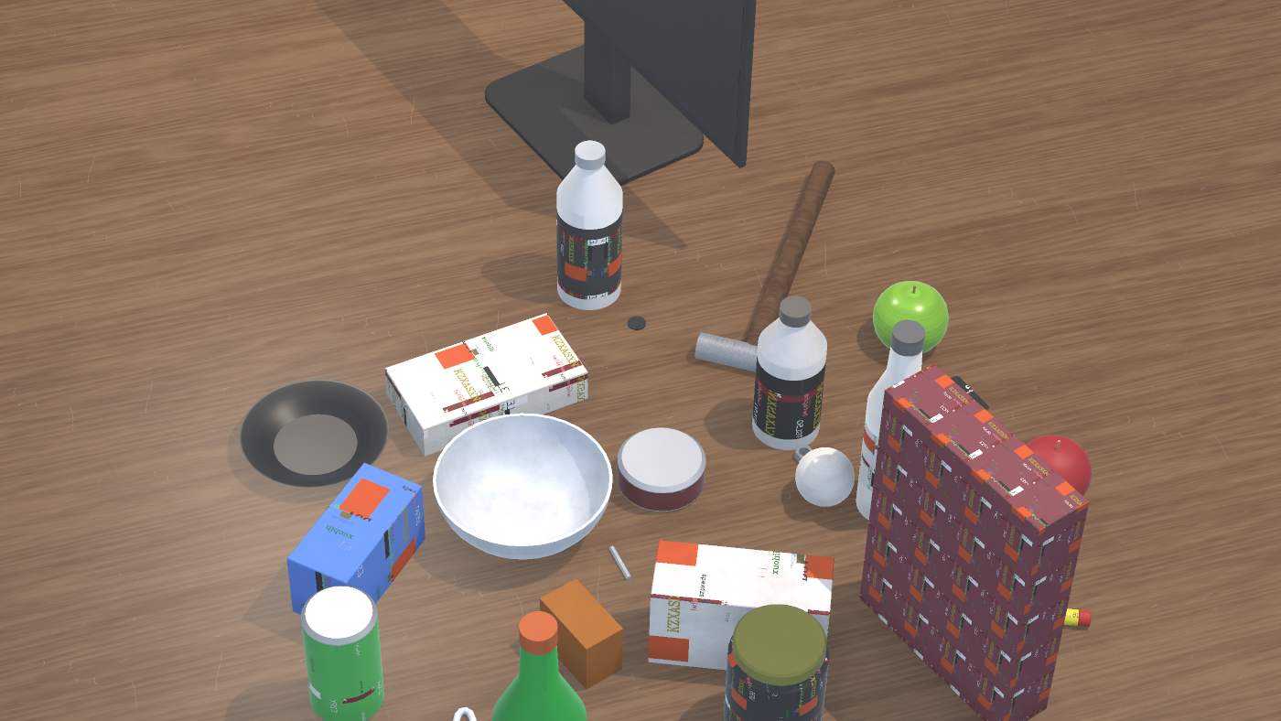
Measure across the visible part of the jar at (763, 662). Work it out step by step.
Real size ~ 8.8 cm
Edge pixels: (726, 662), (828, 662)
Size in the image = 828 - 726 = 102 px
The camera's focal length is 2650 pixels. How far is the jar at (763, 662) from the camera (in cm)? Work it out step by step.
Depth = focal length * real size / size in the image = 2650 * 8.8 / 102 = 228.6 cm
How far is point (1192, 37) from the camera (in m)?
3.074
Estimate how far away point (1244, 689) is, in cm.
240.2
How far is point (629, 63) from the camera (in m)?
2.811
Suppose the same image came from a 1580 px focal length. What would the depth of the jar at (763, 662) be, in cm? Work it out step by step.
Depth = focal length * real size / size in the image = 1580 * 8.8 / 102 = 136.3 cm
